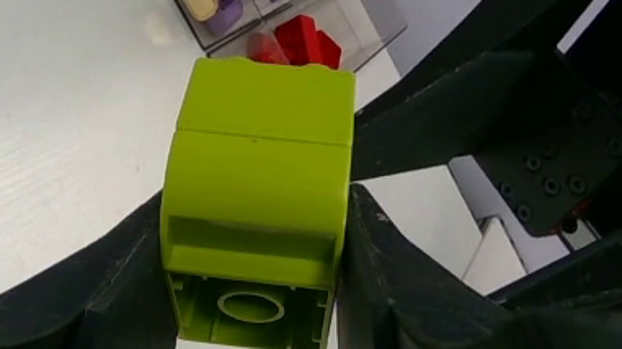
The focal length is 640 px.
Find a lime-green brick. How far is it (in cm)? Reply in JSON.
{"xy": [258, 170], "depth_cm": 10.8}
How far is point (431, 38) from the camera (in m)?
0.752
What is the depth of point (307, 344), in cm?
13.0
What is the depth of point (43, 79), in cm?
39.4
